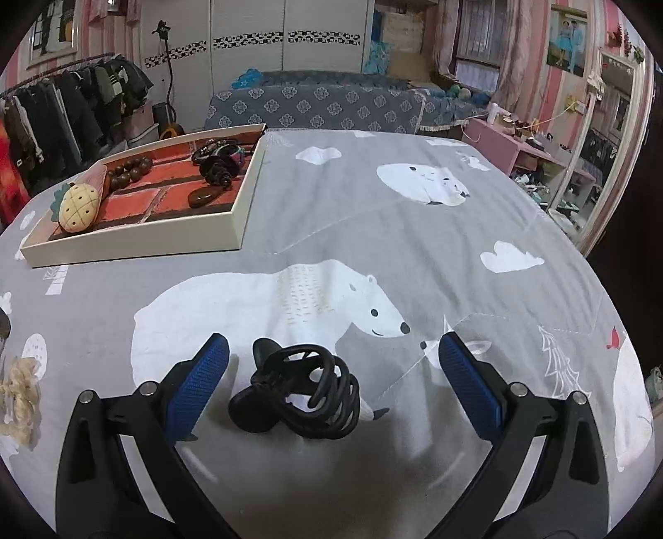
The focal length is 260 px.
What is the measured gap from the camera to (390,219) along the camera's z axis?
216mm

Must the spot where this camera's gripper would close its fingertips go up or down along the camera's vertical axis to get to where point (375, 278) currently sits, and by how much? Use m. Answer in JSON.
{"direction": "up", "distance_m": 0.027}

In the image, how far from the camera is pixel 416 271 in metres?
0.175

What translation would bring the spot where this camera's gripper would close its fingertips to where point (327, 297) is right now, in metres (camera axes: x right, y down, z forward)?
(-0.003, -0.016, 0.026)

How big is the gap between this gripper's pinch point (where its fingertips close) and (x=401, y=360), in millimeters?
41

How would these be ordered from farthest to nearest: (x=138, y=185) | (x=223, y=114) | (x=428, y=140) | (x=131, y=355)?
(x=223, y=114), (x=428, y=140), (x=138, y=185), (x=131, y=355)

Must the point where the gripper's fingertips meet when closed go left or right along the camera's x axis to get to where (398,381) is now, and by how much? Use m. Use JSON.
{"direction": "right", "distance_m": 0.034}

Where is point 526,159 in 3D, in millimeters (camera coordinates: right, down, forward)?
(1300, -692, 1223)

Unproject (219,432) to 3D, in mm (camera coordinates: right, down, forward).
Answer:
(-55, 83, 98)

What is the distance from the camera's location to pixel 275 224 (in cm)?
21.0

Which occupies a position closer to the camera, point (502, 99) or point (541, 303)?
point (541, 303)

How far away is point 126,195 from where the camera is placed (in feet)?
0.827

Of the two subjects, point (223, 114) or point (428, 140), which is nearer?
point (428, 140)

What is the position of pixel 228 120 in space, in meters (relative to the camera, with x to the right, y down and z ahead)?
(-0.577, -0.805, 1.199)

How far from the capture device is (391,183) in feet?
0.866

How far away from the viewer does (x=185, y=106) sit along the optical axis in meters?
2.514

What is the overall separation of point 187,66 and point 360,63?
225.9 cm

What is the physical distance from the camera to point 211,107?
111.7cm

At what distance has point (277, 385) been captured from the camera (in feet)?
0.310

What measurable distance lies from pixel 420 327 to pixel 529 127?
6.840 ft

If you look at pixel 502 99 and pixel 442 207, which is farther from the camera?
pixel 502 99

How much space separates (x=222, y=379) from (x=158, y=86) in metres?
3.703

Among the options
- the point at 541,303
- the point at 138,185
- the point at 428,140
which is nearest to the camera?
the point at 541,303

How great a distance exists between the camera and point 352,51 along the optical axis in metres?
2.431

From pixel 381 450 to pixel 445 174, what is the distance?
306 millimetres

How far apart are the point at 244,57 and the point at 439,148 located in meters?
3.292

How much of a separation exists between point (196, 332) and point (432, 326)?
0.144m
